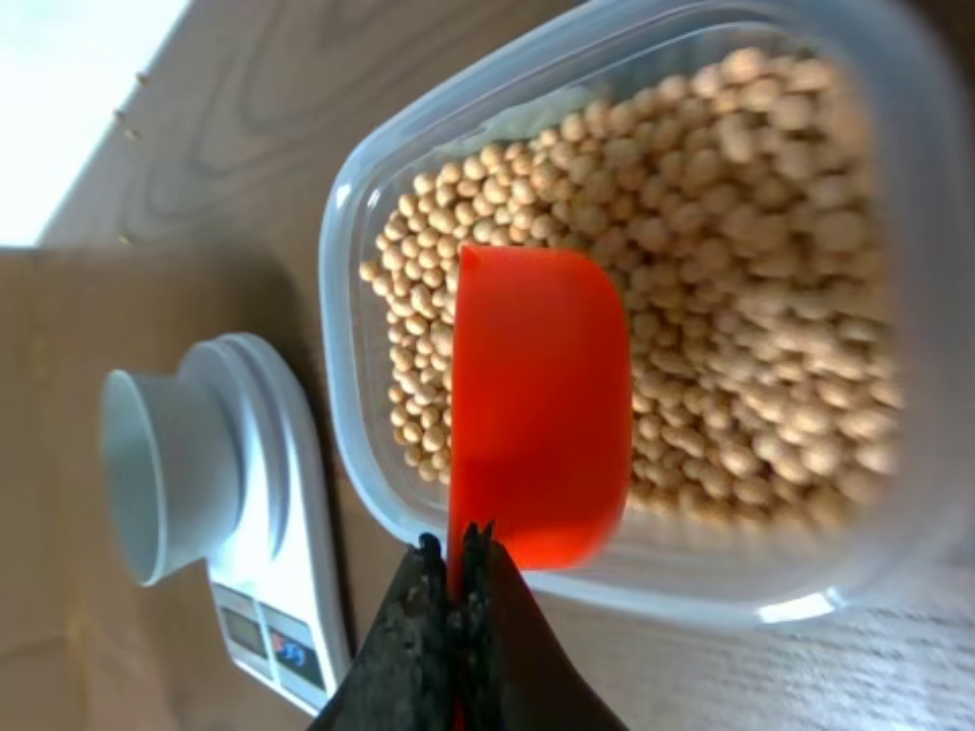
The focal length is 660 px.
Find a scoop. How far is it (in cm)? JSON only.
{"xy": [539, 338], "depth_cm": 11.0}
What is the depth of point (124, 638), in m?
0.776
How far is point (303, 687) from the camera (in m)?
0.374
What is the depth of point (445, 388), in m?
0.193
